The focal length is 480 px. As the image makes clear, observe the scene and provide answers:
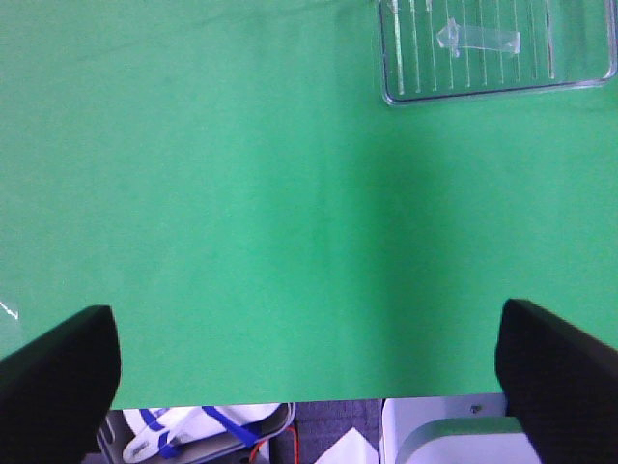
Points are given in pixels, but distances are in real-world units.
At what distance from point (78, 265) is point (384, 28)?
276 millimetres

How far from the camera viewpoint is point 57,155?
1.145ft

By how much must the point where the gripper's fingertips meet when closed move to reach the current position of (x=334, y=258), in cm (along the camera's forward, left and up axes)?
(21.7, -2.0, -0.2)

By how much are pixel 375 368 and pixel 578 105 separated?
22.7 centimetres

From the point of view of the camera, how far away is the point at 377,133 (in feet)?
1.094

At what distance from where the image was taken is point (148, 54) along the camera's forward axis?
1.124ft

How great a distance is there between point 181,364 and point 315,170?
0.559 feet

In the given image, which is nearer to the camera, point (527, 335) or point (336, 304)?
point (527, 335)

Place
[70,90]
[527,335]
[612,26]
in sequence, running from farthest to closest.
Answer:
[70,90], [612,26], [527,335]

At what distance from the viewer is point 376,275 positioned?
33.6 centimetres

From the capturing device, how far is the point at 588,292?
0.326m

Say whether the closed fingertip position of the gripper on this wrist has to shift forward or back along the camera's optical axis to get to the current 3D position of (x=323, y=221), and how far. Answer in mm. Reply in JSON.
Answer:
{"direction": "forward", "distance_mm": 217}

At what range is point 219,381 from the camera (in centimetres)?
34.5

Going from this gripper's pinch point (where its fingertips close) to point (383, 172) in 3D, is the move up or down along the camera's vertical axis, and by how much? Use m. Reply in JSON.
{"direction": "up", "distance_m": 0.059}

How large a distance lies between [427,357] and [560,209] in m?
0.136

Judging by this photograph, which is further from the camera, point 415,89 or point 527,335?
point 415,89

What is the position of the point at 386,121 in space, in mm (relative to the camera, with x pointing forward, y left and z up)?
(333, -56, 62)

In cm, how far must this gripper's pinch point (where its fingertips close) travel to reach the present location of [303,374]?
23.6

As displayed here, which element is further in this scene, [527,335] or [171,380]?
[171,380]

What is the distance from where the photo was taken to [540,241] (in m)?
0.328

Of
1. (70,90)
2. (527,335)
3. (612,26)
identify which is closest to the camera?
(527,335)

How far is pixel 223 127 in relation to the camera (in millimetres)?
341

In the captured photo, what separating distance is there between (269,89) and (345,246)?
4.84 inches

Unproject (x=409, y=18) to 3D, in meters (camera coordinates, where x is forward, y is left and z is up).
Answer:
(0.329, -0.070, 0.132)

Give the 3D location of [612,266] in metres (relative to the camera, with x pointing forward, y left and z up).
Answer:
(0.325, -0.206, -0.037)

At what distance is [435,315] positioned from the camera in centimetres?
33.4

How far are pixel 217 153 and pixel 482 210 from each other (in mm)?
190
